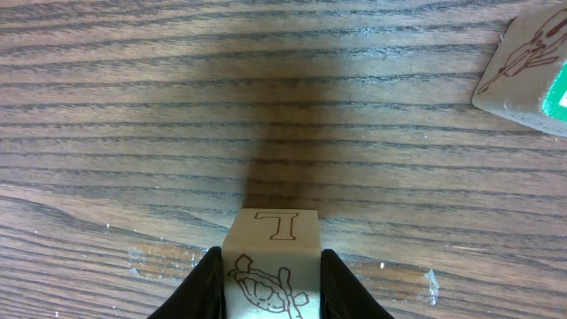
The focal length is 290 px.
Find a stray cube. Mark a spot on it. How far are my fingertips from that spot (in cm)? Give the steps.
Where the fingertips would meet: pixel (280, 263), depth ~ 9.5 cm
Stray cube: pixel (272, 242), depth ~ 8.6 cm
Ahead = object depth - fingertip depth = 8.6 - 9.5 = -0.9 cm
Right of the fingertips ~ -0.2 cm
Down from the fingertips ~ -1.0 cm
Distance = sqrt(ahead**2 + right**2 + down**2) = sqrt((-0.9)**2 + (-0.2)**2 + (-1.0)**2) = 1.4 cm
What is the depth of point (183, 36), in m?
0.10
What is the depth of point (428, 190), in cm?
10.6
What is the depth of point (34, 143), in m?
0.12
